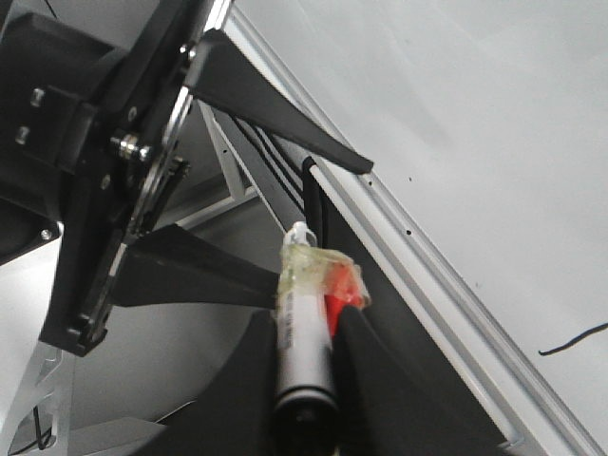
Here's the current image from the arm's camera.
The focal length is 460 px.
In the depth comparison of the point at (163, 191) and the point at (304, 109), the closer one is the point at (163, 191).
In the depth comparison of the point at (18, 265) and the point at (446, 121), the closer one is the point at (446, 121).
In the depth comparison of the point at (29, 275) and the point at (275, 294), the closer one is the point at (275, 294).
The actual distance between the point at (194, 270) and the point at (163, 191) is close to 4.6 centimeters.
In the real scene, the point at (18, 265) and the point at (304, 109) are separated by 29.2 centimeters, point to point.
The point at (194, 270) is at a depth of 16.8 centimeters.
